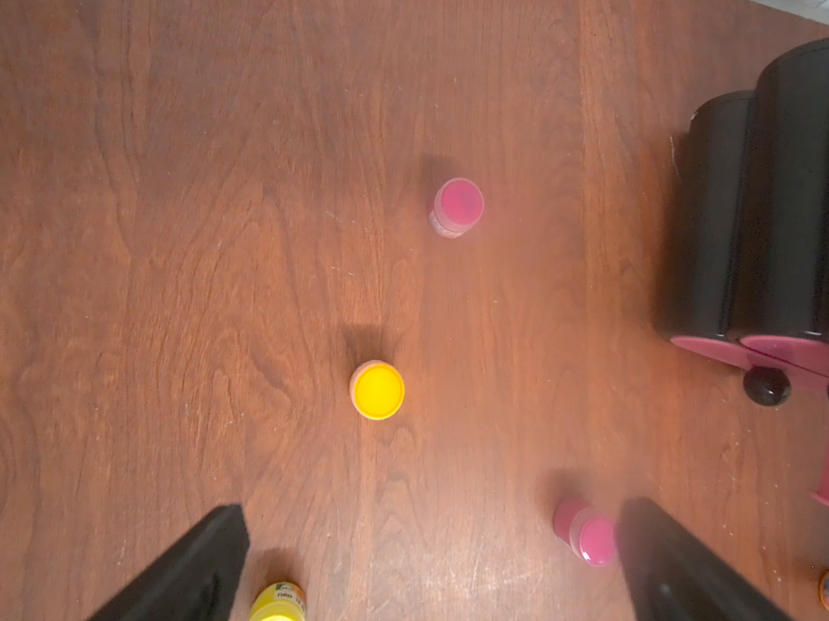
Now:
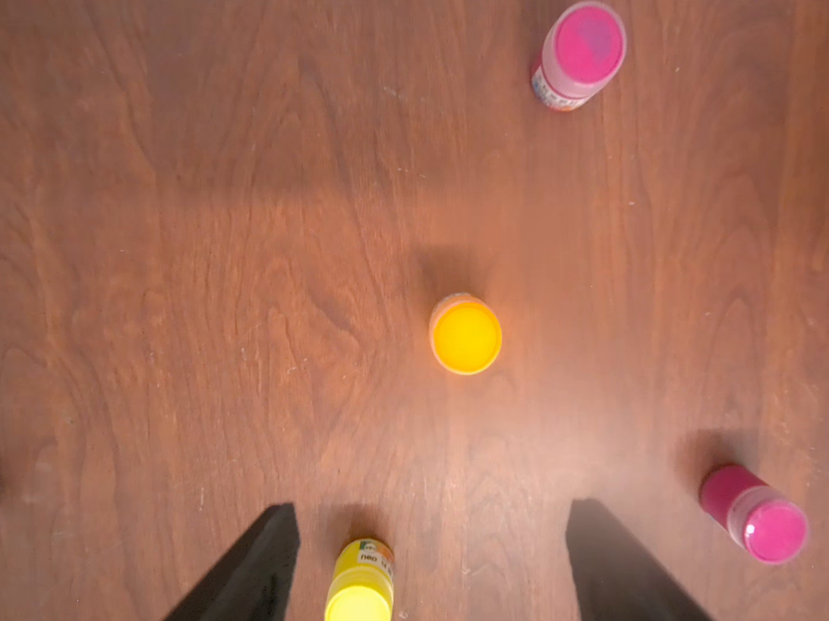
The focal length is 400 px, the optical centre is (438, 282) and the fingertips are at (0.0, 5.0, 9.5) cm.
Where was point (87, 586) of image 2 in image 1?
out of view
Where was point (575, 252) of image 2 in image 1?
[458, 333]
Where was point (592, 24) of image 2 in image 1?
[464, 190]
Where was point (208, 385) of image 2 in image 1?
[148, 438]
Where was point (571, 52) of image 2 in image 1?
[451, 204]
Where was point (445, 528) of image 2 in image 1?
[354, 567]
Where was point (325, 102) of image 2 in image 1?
[281, 216]
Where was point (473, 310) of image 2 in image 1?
[384, 370]
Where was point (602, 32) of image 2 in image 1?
[470, 195]
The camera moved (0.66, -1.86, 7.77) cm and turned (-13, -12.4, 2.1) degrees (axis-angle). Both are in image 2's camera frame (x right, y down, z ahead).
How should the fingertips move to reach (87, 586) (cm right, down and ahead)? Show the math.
Same point in image 1: out of view, so can't triangulate
Estimated depth ≈ 23.1 cm
Right of the camera ≈ -20.4 cm
Down from the camera ≈ 16.6 cm
Offset = (right, down, depth) - fingertips = (-20.4, 16.6, 23.1) - (0.0, 5.0, 9.5) = (-20.4, 11.6, 13.6) cm
Is that point where the fingertips would close? no
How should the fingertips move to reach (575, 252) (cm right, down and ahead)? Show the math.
Same point in image 1: (458, 333)
Lens distortion: small
Without the rotation = (458, 333) rotated by (13, 12.4, -2.1) degrees = (548, 239)
Disparity in x = 548 - 575 = -27 px
Pixels from centre = 548 - 438 = 110 px
Depth = (focal length × move right - pixels from centre × move ahead) / disparity = (400 × 0.66 - 110 × 7.77) / (-27) = (264 - 854.7) / (-27) = -590.7 / (-27) = 21.9 cm
Right of the camera = (x - centre x) × depth / focal length = (575 - 438) × 21.9 / 400 = 7.5 cm
Down from the camera = (y - centre y) × depth / focal length = (252 - 282) × 21.9 / 400 = -1.6 cm
Offset = (right, down, depth) - fingertips = (7.5, -1.6, 21.9) - (0.0, 5.0, 9.5) = (7.5, -6.6, 12.4) cm
Is that point where the fingertips would close? no
